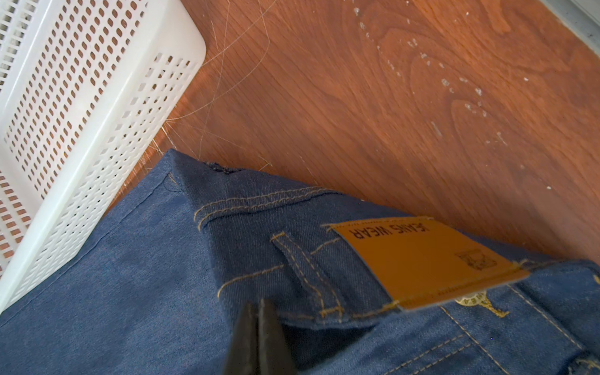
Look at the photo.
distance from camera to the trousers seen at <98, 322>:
11.0 inches.
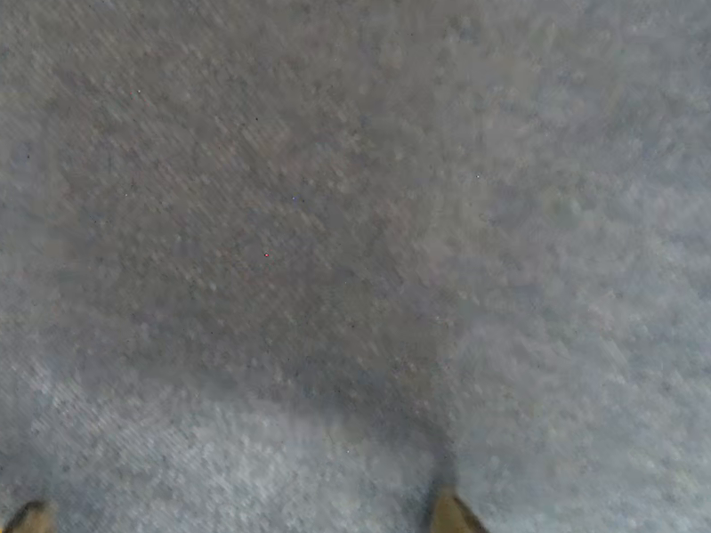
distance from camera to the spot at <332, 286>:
3.5 inches.
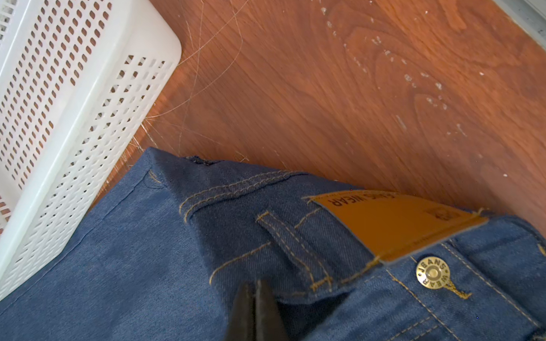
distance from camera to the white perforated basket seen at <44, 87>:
10.3 inches.
